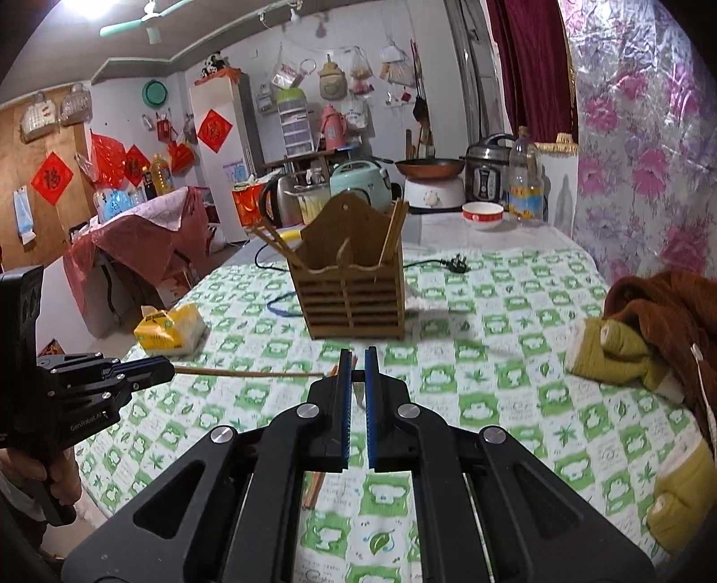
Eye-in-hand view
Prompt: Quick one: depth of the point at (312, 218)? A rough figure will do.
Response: 105cm.

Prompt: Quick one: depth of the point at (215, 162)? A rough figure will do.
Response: 219cm.

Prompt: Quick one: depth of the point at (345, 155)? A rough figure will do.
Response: 202cm.

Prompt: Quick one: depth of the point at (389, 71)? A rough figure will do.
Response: 183cm.

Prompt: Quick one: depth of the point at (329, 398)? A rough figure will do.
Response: 9cm.

